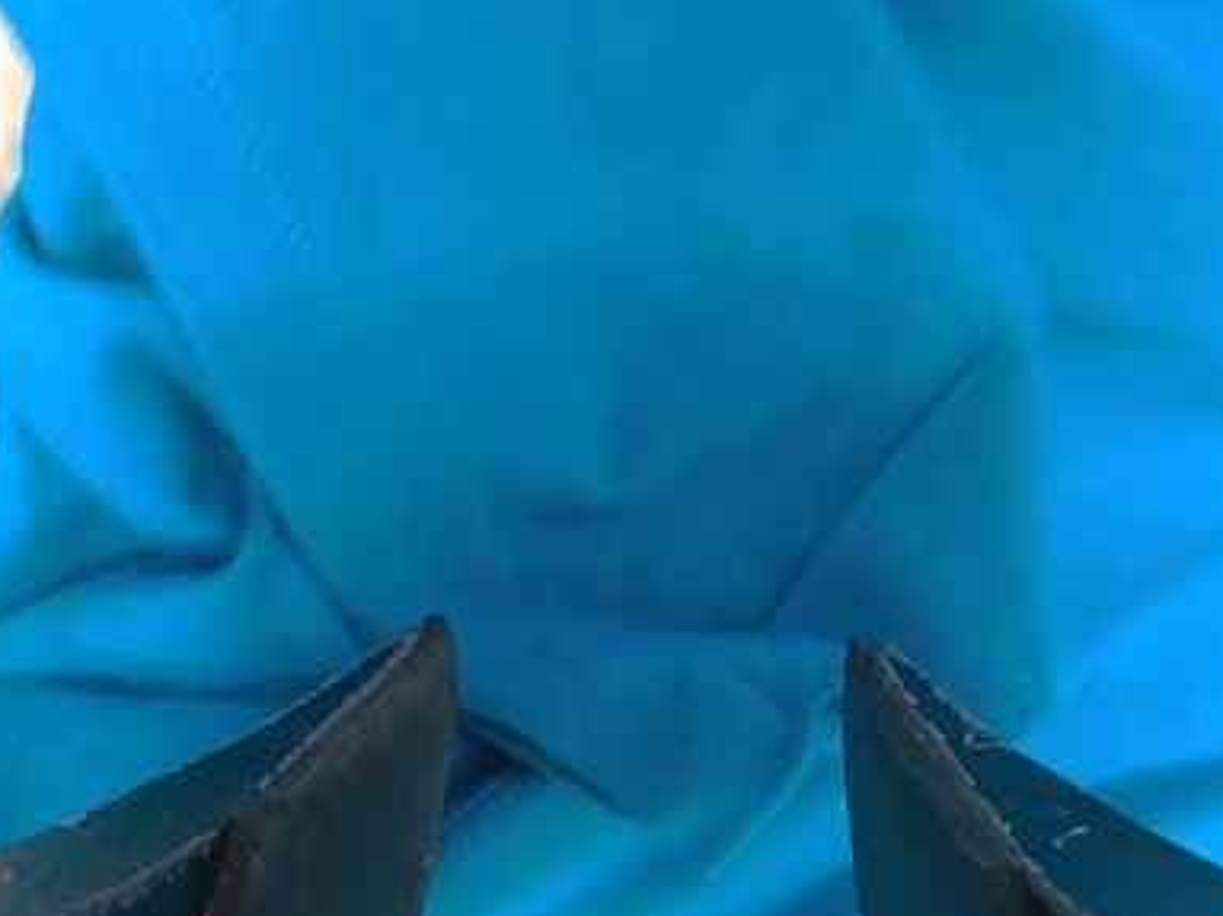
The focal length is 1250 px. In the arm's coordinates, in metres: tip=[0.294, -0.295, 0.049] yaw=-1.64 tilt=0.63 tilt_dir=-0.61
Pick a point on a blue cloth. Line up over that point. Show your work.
Blue cloth: pixel (1077, 218)
Going straight down, the gripper lands at: (585, 575)
Error right in the picture: about 0.077 m
Error up in the picture: about 0.045 m
Picture right, in the arm's axes = (cos(yaw), sin(yaw)) = (cos(-1.64), sin(-1.64)) = (-0.069, -0.998)
Picture up, in the arm's axes = (-sin(yaw), cos(yaw)) = (0.998, -0.069)
Move = error right * picture right + error up * picture up = 0.077 * (-0.069, -0.998) + 0.045 * (0.998, -0.069) = (0.040, -0.080) m
Goal = tip + move = (0.294, -0.295) + (0.040, -0.080) = (0.334, -0.375) m
Distance to move = sqrt(0.040^2 + (-0.080)^2) = 0.089 m
Already lined up (within 0.02 m)? 0.089 >= 0.02, so no
